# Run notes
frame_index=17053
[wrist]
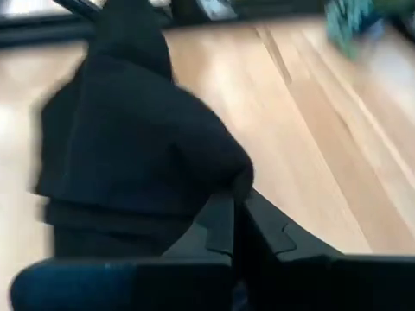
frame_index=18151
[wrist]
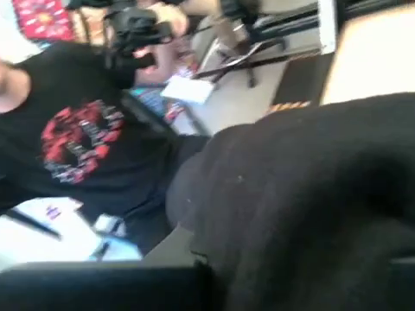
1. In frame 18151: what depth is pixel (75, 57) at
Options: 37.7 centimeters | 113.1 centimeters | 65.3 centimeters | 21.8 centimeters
65.3 centimeters
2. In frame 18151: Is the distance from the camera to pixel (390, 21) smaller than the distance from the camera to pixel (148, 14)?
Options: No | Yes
No
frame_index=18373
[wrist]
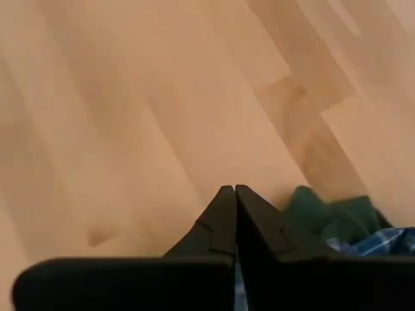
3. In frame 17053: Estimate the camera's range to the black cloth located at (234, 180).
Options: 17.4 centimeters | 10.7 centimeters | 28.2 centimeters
10.7 centimeters
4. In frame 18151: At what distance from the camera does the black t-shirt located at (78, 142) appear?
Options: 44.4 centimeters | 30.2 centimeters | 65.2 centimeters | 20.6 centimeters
65.2 centimeters
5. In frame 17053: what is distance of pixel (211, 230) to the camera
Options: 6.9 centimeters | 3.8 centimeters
6.9 centimeters
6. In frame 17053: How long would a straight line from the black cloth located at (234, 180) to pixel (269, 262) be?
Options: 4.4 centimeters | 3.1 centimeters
4.4 centimeters
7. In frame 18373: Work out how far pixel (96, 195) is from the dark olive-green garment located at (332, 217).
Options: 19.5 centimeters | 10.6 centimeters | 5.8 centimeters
19.5 centimeters
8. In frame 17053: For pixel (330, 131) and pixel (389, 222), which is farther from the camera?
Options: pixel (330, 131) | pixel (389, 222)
pixel (330, 131)
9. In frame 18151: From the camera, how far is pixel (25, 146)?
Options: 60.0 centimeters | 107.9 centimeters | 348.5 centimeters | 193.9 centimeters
60.0 centimeters
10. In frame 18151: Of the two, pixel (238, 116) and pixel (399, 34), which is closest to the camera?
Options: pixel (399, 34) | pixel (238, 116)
pixel (399, 34)
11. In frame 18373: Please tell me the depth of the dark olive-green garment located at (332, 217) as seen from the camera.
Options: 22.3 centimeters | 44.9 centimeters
22.3 centimeters
